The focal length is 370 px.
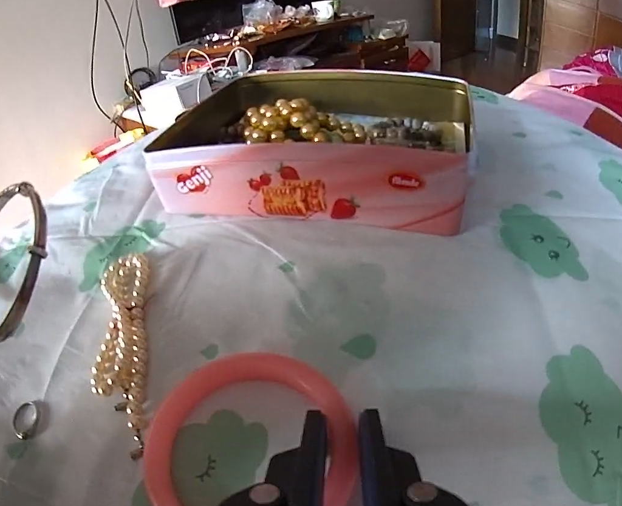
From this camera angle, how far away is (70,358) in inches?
6.17

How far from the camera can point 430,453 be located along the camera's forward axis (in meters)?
0.11

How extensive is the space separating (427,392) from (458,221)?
9.7 centimetres

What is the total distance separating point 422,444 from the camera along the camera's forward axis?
109 millimetres

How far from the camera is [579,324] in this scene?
13.3 centimetres

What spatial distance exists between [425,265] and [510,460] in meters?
0.10

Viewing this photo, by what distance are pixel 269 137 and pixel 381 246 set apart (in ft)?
0.40

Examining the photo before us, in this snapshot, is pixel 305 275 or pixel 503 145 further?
pixel 503 145

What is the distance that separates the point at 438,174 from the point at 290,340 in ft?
0.34

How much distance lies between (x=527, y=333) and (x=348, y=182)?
11.2cm

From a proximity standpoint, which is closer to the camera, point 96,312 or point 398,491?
point 398,491

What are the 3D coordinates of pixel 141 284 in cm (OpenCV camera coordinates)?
(-9.3, 1.4, 18.8)

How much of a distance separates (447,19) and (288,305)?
338.9cm

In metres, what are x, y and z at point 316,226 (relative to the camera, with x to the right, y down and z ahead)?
(0.003, -0.015, 0.205)

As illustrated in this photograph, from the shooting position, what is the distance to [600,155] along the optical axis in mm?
232

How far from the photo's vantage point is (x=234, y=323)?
0.528 ft

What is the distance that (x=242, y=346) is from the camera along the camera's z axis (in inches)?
5.93

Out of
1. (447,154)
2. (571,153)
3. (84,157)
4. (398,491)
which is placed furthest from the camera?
(84,157)

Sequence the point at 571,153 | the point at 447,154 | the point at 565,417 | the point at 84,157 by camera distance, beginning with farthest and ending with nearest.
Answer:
the point at 84,157
the point at 571,153
the point at 447,154
the point at 565,417

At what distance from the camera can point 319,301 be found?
0.537ft

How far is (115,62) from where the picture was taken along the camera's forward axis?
3.926 feet

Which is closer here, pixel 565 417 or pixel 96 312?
pixel 565 417

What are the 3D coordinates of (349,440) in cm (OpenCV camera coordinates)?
(1.2, 5.9, 10.7)
